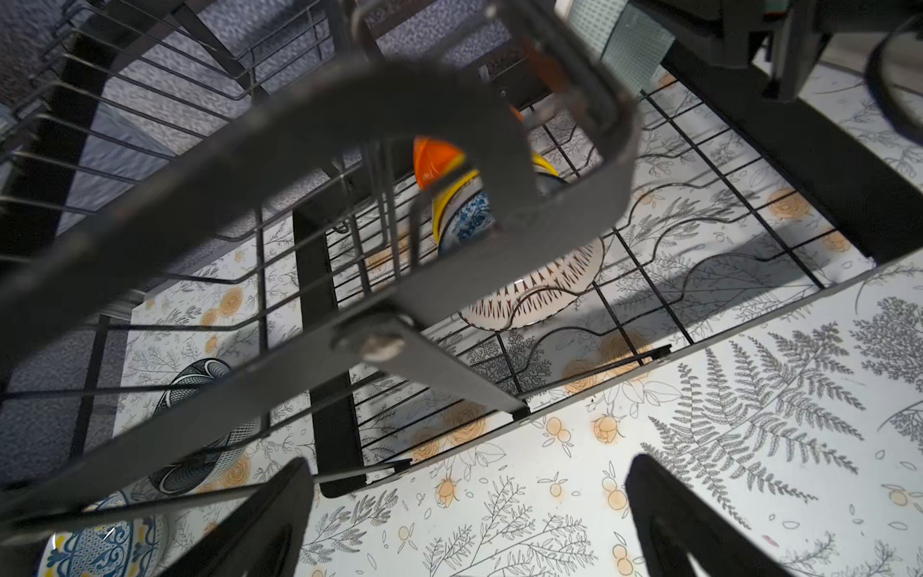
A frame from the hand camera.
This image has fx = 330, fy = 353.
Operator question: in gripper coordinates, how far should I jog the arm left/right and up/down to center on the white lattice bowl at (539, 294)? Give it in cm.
right by 6.3 centimeters, then down by 4.4 centimeters
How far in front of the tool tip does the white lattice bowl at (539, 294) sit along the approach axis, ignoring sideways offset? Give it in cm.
18.5 centimeters
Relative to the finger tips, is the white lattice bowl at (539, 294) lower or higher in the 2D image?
higher
